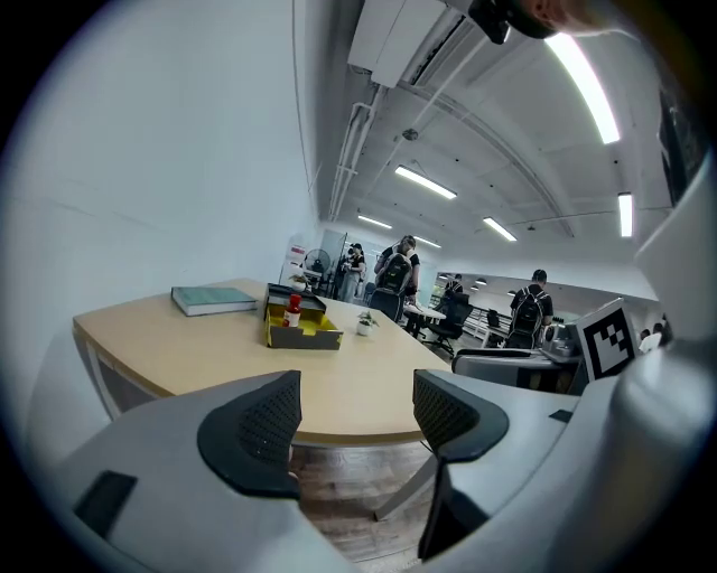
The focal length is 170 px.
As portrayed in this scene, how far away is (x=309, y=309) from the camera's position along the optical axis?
575 mm

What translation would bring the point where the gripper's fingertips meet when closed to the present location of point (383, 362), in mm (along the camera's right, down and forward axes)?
(63, 163, 349)

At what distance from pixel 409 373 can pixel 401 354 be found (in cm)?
12.0

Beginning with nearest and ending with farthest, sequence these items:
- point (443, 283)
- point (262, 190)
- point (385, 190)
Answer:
point (262, 190) < point (385, 190) < point (443, 283)

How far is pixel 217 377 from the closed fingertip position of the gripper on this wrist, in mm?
280

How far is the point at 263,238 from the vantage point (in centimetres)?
138.1

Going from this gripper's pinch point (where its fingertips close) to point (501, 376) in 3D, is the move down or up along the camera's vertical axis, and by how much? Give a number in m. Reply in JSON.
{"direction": "down", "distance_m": 0.032}

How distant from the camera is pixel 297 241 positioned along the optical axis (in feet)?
8.319

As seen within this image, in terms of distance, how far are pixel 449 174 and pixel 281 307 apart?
429.7cm

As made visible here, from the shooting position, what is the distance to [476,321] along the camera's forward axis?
4808 millimetres

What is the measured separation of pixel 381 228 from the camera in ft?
17.717

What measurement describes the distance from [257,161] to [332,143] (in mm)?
2762

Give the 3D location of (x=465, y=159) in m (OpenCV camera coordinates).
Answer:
(2.084, -2.499, 2.515)

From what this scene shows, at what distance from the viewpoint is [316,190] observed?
11.167ft

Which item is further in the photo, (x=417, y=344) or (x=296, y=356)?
(x=417, y=344)

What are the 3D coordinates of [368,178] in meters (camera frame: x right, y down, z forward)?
(0.246, -2.913, 4.076)

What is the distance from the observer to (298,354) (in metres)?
0.380

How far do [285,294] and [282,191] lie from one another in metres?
1.362

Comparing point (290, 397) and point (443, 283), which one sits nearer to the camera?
point (290, 397)

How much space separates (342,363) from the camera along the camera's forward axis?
39.6 cm

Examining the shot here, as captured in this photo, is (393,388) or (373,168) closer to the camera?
(393,388)

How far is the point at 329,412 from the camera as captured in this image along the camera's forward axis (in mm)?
231

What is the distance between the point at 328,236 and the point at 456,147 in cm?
437.4

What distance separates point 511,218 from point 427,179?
3270 millimetres

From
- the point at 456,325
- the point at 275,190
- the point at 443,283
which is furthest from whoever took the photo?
the point at 443,283

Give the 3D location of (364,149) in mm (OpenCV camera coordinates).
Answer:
(126, -2968, 3051)

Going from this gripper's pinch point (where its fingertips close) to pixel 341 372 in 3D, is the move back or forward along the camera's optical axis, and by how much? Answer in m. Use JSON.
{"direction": "forward", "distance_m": 0.245}
